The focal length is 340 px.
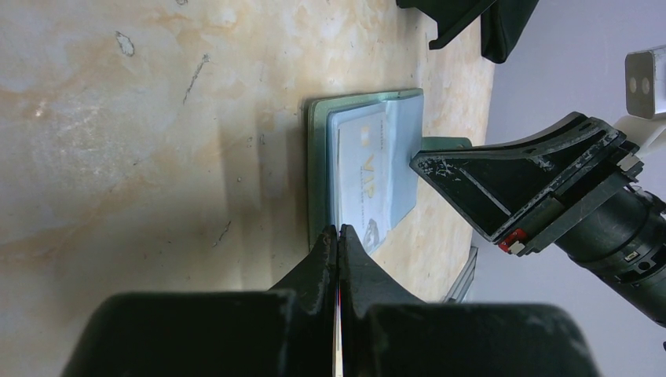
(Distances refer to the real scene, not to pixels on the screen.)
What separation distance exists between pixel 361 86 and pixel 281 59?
7.1cm

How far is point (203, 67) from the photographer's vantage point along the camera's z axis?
0.111 m

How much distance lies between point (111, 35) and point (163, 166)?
3.7 centimetres

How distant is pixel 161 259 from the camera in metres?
0.108

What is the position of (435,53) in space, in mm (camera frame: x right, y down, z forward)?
(88, -123, 306)

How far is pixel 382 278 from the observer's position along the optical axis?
87mm

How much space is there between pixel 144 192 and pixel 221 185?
29 millimetres

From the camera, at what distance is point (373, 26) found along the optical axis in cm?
20.2

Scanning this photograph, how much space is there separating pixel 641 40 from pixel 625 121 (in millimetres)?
441

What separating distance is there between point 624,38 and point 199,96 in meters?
0.688

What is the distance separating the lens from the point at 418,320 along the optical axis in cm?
3.1

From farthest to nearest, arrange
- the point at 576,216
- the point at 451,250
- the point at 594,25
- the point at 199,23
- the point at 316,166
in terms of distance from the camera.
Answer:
1. the point at 594,25
2. the point at 451,250
3. the point at 576,216
4. the point at 316,166
5. the point at 199,23

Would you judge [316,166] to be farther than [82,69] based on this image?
Yes

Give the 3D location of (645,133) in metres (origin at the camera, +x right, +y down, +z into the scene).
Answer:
(0.191, -0.034, 0.209)

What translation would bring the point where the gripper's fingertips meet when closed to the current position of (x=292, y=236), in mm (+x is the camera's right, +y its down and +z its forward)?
(-23, 4, 18)

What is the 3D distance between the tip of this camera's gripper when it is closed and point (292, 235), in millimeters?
29

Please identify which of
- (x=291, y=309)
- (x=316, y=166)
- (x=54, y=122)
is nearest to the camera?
(x=291, y=309)

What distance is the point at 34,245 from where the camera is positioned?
80 millimetres

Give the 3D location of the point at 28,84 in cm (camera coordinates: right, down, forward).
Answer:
(-6.9, -2.3, 7.5)

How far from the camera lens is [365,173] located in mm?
195

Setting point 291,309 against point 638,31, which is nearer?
point 291,309

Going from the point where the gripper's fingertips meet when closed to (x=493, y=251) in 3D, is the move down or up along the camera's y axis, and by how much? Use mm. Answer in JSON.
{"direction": "down", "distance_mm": 117}

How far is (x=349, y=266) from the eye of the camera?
95mm

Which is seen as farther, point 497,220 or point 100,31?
point 497,220

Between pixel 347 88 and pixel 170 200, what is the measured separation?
0.381 feet

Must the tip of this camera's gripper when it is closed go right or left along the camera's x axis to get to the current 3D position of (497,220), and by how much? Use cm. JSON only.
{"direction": "right", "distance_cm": 11.2}

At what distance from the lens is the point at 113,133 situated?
0.091m
